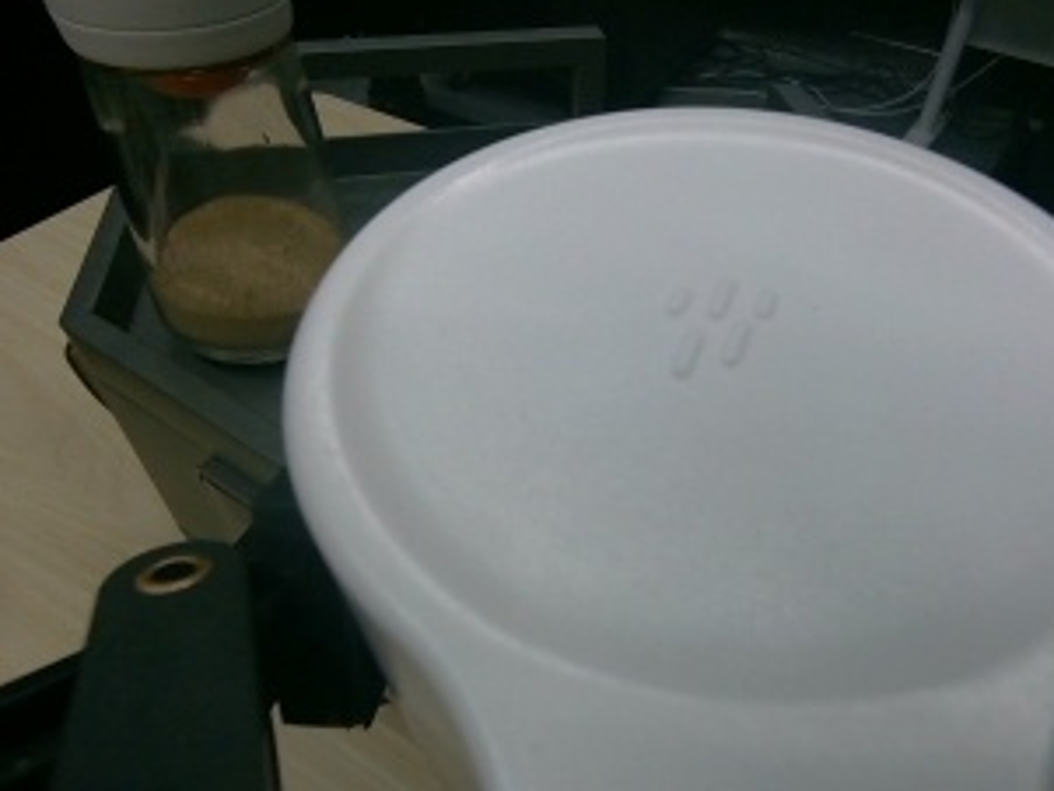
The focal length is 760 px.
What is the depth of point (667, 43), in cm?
235.1
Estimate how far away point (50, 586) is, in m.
0.327
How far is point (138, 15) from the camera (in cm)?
17.4
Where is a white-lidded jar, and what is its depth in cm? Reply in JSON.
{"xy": [173, 15], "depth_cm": 17.7}
